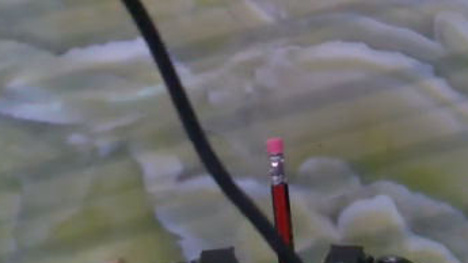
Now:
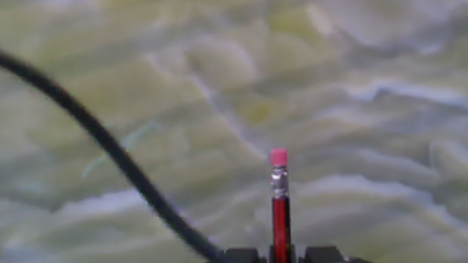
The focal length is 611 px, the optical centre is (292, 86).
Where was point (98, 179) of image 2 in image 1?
[104, 28]
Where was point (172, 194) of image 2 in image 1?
[175, 48]
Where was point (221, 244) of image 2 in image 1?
[221, 102]
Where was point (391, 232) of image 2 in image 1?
[390, 102]
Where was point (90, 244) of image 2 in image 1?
[92, 91]
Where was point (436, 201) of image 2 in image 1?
[437, 74]
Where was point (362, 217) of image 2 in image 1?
[362, 85]
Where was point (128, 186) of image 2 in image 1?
[132, 37]
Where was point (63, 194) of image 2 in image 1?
[68, 40]
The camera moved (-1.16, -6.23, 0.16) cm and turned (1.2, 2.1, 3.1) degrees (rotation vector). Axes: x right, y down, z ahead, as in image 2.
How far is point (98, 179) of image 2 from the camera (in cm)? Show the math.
Match in image 1: (104, 28)
Lens distortion: small
Without the rotation = (104, 28) rotated by (-1.2, -2.1, -3.1) degrees = (77, 51)
Parallax in y = 51 - 179 = -128 px
Pixels from centre = 51 - 86 = -35 px
Depth = (focal length * move down - pixels from centre * move ahead) / parallax = (611 * (-6.23) - (-35) * 0.16) / (-128) = (-3806.53 - (-5.6)) / (-128) = -3800.93 / (-128) = 29.7 cm
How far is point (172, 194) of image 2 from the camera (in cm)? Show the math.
Match in image 1: (175, 48)
Lens distortion: small
Without the rotation = (175, 48) rotated by (-1.2, -2.1, -3.1) degrees = (150, 68)
Parallax in y = 68 - 194 = -126 px
Pixels from centre = 68 - 86 = -18 px
Depth = (focal length * move down - pixels from centre * move ahead) / parallax = (611 * (-6.23) - (-18) * 0.16) / (-126) = (-3806.53 - (-2.88)) / (-126) = -3803.65 / (-126) = 30.2 cm
